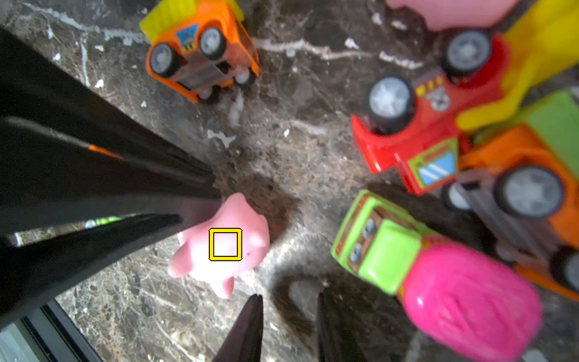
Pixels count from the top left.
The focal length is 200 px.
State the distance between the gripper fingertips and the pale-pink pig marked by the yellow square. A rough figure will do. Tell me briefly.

About 0.04 m.

